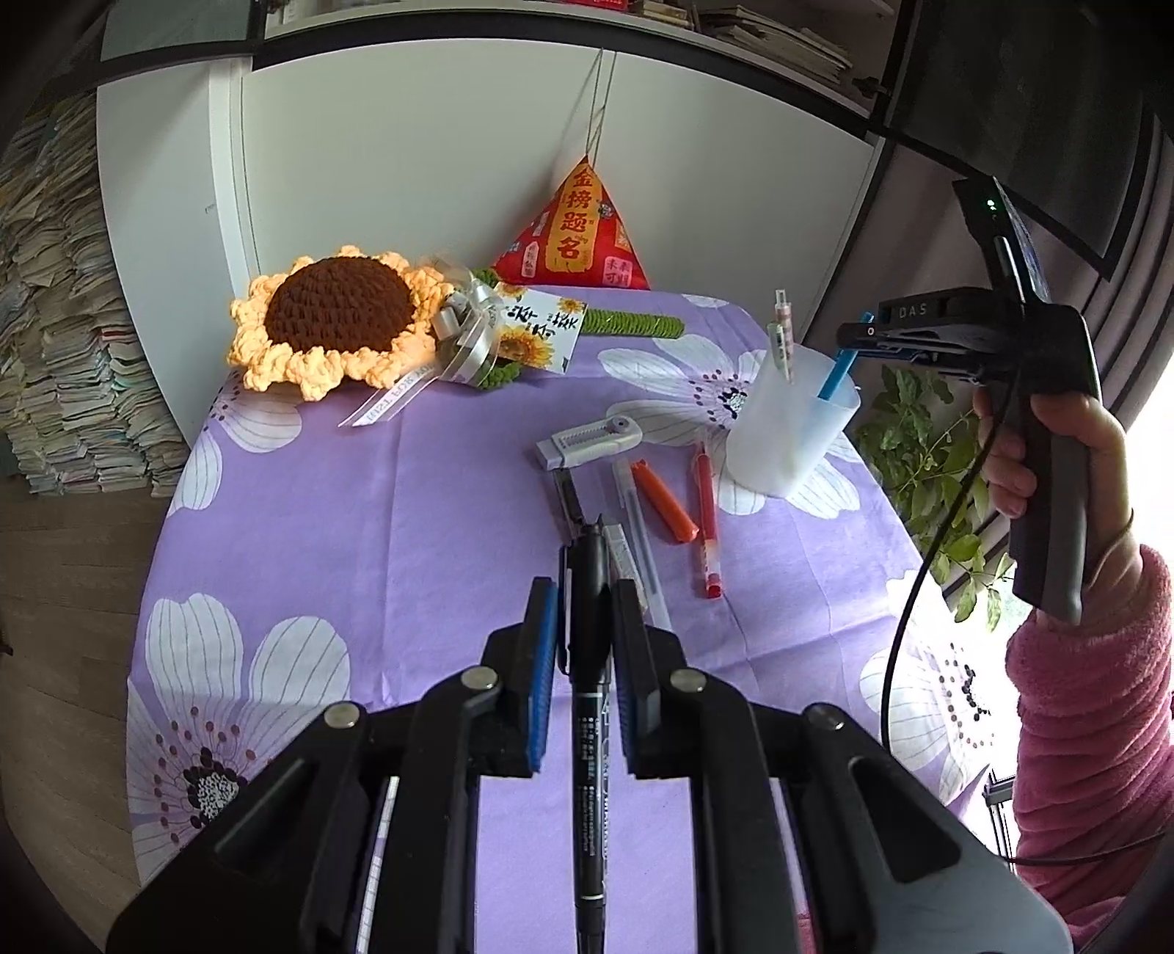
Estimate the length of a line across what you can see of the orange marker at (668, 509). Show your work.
Actual span ≈ 6.9 cm
Endpoints: (633, 461), (692, 542)
Span in the image = √((692 − 633)² + (542 − 461)²) = 100 px
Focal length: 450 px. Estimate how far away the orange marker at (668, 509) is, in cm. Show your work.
Distance = focal length × actual span ÷ span in the image = 450 × 6.9 ÷ 100 = 31.1 cm
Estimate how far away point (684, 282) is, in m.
0.737
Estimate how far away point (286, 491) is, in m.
0.253
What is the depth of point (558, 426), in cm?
33.2
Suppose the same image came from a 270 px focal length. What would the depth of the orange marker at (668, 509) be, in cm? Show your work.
Distance = focal length × actual span ÷ span in the image = 270 × 6.9 ÷ 100 = 18.6 cm
